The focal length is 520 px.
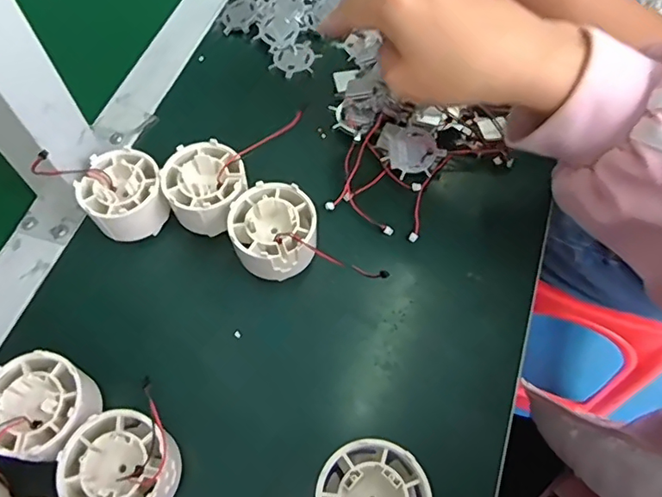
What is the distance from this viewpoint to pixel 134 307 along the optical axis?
0.328 m

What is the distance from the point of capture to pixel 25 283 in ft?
1.096

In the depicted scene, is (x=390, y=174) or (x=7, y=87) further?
(x=390, y=174)

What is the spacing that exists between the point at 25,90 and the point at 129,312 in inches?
5.49

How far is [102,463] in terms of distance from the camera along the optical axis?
0.834 ft

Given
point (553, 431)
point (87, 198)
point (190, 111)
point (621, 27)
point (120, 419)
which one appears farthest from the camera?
point (553, 431)

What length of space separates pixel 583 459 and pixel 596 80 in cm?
27.7

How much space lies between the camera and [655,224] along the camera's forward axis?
27.3cm

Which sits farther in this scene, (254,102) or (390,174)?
(254,102)

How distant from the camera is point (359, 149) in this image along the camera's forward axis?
37.0 centimetres

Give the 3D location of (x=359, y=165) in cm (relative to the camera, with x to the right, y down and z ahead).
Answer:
(1.9, -5.7, 36.6)

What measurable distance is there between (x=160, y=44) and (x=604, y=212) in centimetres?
37.7

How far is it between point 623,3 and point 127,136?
0.357 meters

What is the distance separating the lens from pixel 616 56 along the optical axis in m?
0.268

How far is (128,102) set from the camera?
41.0 centimetres

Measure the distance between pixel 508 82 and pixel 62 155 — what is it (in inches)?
10.42

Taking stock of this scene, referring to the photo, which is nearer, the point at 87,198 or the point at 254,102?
the point at 87,198

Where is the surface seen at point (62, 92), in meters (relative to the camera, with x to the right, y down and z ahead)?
(-0.162, -0.094, 0.310)

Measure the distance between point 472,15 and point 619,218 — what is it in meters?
0.129

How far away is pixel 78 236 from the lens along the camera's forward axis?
1.090 feet

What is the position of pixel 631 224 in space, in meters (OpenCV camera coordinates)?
(0.157, -0.012, 0.281)

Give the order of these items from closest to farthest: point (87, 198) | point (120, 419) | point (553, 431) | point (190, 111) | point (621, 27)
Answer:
point (120, 419) → point (87, 198) → point (621, 27) → point (190, 111) → point (553, 431)

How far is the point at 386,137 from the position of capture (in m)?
0.369
